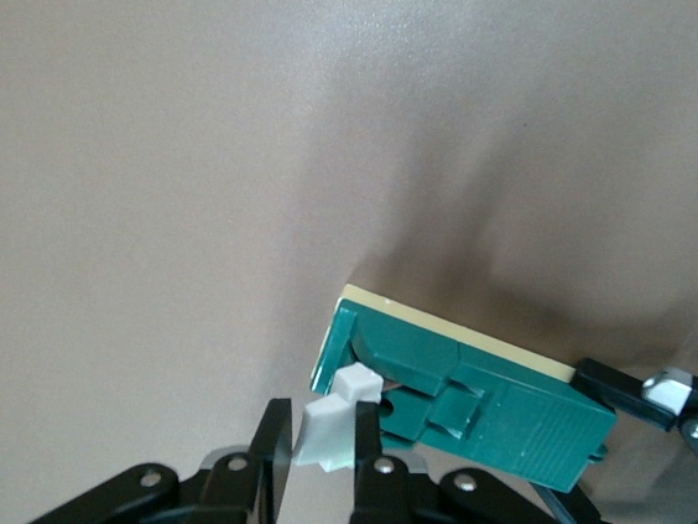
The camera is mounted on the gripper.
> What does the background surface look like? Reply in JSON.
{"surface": "plain, smooth", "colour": "greyish beige"}
> the spot at pixel (569, 346) further than 400 mm from cam
No
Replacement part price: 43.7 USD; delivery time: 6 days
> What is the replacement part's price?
The replacement part costs 43.7 USD.
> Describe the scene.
Black gripper fingers reach in from the bottom of the view, near a small white angular piece. Beside them is a teal plastic-looking part with a cream-coloured edge, and another black jointed piece with a shiny fitting touches its right end. The background is plain and greyish beige, with soft shadows.
> What is the depth value of the spot at pixel (93, 375)? No need to be exact.
249 mm
> What's the depth to the point at pixel (503, 409)? No need to be exact.
186 mm
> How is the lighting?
The light is uneven, with a bright patch near the top and soft, dark shadows on the right.
